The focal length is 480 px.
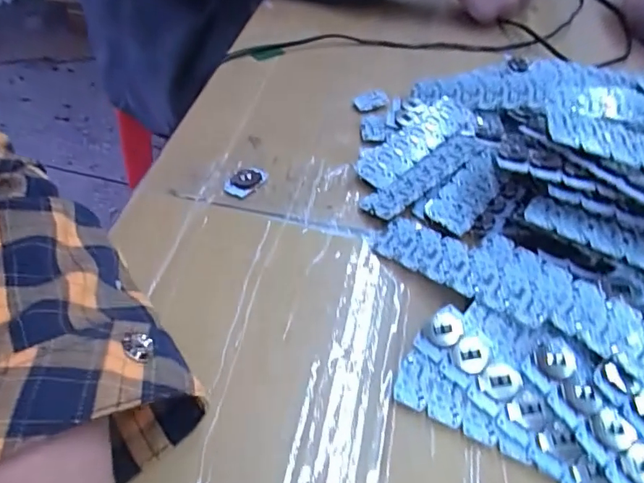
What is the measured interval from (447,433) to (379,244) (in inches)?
4.68

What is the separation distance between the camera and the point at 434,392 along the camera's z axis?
0.242 metres

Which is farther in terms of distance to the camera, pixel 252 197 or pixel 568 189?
pixel 252 197

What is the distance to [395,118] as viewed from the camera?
37.6cm

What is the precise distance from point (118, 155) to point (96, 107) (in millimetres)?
172

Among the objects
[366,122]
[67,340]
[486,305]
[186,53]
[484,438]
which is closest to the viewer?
[67,340]

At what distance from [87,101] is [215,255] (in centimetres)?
145.2

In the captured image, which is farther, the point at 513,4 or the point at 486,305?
the point at 513,4

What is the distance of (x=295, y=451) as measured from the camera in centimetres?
22.8

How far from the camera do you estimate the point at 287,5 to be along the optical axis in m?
0.509

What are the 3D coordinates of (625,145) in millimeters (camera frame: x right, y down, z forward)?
(172, -54, 270)

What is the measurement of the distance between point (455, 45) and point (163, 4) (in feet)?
1.517

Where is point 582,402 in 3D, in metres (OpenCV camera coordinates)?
(0.123, 0.076, 0.225)

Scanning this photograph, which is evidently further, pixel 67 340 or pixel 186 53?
pixel 186 53

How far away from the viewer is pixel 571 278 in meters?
0.258

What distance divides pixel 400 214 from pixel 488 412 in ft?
0.430

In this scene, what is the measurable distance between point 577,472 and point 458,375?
0.213ft

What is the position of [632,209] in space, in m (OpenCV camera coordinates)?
(0.168, -0.017, 0.258)

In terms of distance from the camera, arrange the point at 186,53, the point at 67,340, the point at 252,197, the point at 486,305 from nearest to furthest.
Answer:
the point at 67,340, the point at 486,305, the point at 252,197, the point at 186,53

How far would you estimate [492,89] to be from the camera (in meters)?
0.372

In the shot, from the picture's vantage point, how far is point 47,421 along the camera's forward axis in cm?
16.0

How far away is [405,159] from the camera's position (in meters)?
0.345

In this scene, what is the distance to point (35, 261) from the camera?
215 millimetres
